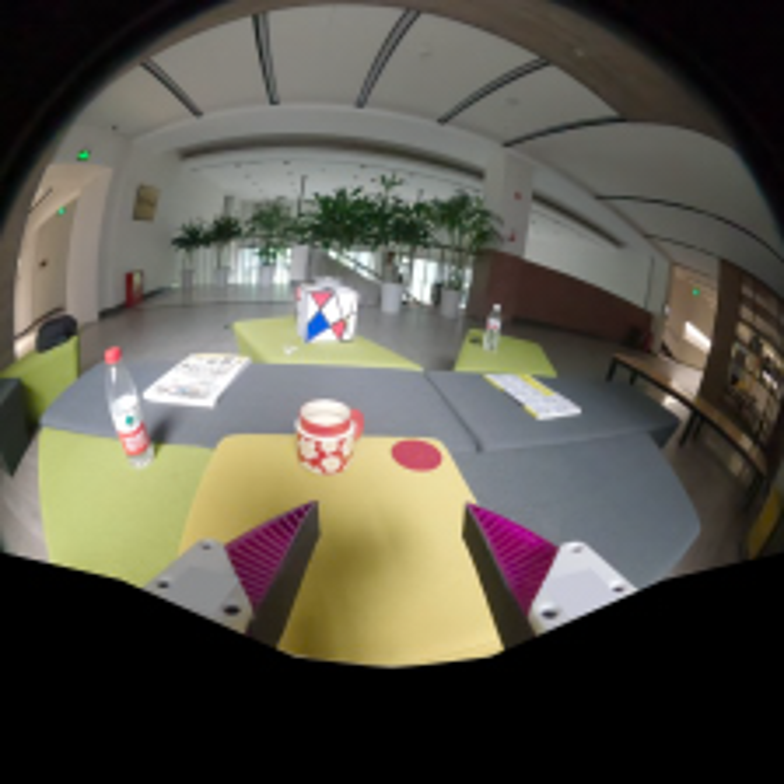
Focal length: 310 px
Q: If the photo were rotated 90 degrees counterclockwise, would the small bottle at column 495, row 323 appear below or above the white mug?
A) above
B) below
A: A
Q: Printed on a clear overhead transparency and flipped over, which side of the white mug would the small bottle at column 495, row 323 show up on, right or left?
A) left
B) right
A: A
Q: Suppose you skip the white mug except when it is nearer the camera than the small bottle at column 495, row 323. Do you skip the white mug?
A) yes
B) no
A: B
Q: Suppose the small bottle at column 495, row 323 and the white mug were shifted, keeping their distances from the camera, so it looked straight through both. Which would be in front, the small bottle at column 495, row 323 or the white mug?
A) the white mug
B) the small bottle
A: A
